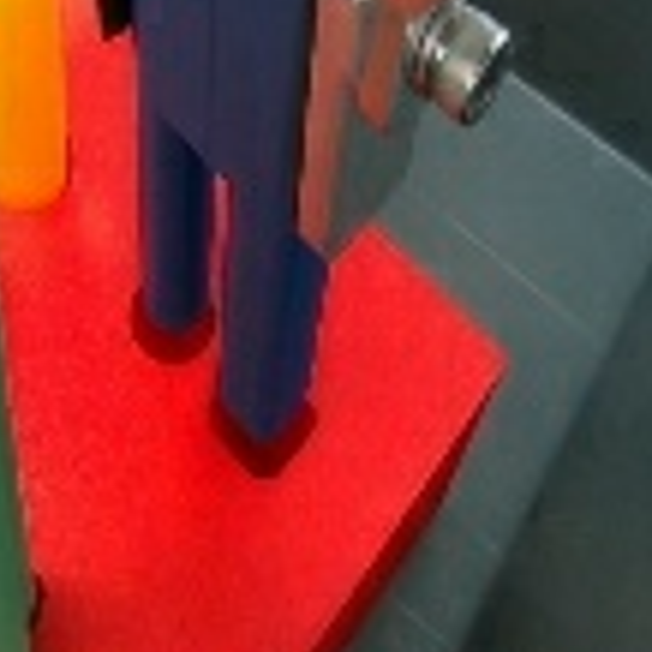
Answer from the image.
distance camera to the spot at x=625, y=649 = 20.1 centimetres
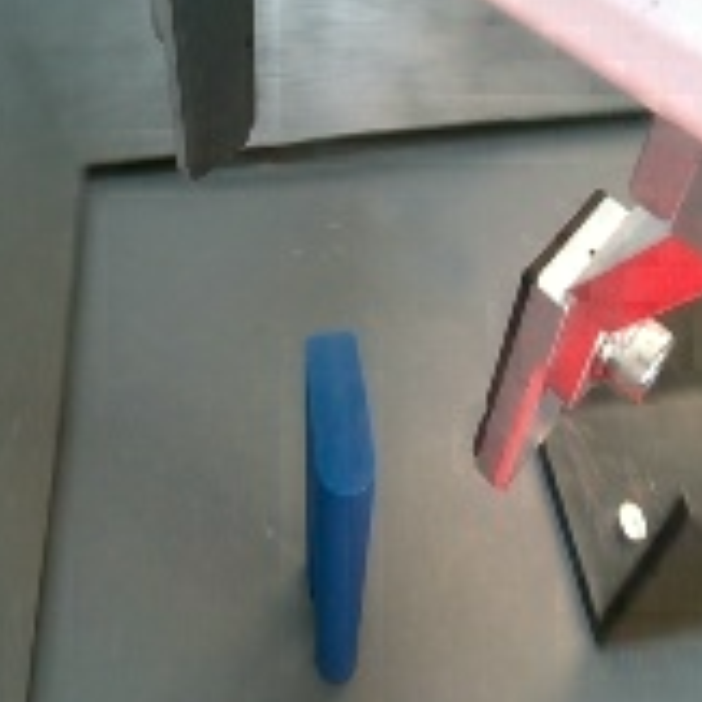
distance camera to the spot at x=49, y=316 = 29.7 centimetres
